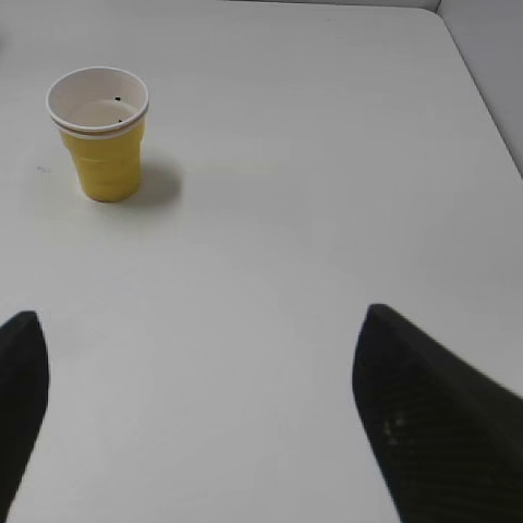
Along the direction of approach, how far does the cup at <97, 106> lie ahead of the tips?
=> Roughly 31.5 centimeters.
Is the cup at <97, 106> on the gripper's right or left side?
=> Looks like left.
